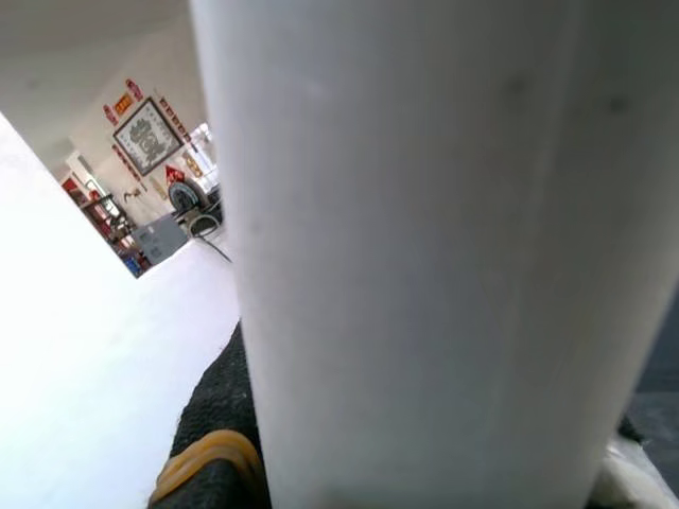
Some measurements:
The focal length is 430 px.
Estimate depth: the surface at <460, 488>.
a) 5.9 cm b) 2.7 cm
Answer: a
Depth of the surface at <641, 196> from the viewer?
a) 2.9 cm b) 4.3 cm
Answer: b
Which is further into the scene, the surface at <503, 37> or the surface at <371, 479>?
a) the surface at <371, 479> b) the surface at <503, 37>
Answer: a
